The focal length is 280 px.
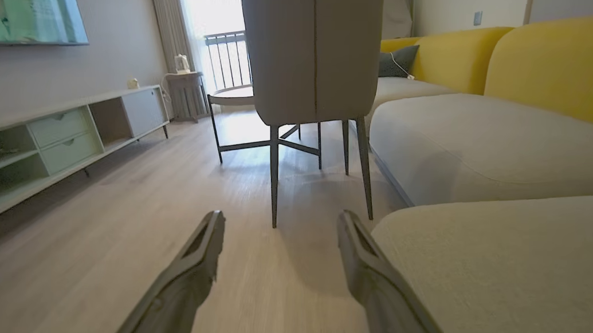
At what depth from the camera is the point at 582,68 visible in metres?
1.021

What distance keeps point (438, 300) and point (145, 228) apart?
1.216 meters

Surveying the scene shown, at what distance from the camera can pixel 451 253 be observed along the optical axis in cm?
38.9

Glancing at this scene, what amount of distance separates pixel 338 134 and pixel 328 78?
1.296 metres

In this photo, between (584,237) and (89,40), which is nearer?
(584,237)

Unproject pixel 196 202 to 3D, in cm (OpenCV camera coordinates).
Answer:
(-50.9, 18.2, 139.5)

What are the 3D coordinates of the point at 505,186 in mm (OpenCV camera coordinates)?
(442, 44, 619)

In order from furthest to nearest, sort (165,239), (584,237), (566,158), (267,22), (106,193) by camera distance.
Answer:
(106,193), (165,239), (267,22), (566,158), (584,237)

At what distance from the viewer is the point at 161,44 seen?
3422 mm

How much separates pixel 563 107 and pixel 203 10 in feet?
11.841

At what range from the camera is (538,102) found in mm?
1209

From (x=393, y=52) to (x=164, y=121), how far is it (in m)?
2.177

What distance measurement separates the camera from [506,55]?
1.414 metres

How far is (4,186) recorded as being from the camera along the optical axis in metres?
1.367

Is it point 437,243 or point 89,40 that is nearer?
point 437,243

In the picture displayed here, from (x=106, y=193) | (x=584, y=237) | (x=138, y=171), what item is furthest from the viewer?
(x=138, y=171)

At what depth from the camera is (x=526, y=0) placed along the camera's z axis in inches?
65.94

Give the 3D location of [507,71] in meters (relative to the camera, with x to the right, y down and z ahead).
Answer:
(1.012, -0.455, 1.400)

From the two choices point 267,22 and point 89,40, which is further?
point 89,40

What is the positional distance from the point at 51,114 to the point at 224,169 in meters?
1.007

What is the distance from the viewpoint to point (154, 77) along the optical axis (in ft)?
10.560

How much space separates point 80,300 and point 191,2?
3577 mm

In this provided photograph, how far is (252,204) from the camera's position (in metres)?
1.313
